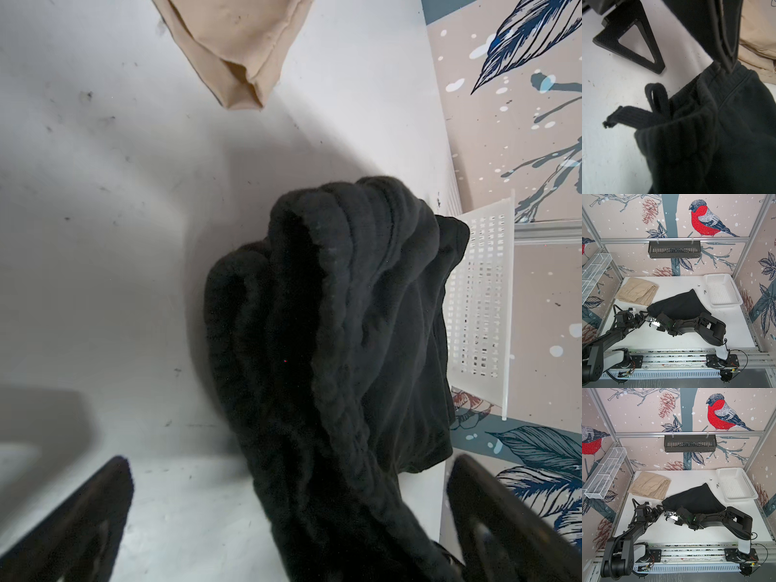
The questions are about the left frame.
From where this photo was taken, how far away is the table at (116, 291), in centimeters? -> 10.7 cm
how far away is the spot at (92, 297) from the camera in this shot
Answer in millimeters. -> 101 mm
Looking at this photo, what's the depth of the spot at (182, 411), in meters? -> 0.132 m
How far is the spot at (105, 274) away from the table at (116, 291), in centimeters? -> 0.6 cm
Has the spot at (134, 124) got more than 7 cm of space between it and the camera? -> Yep
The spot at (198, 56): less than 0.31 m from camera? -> Yep
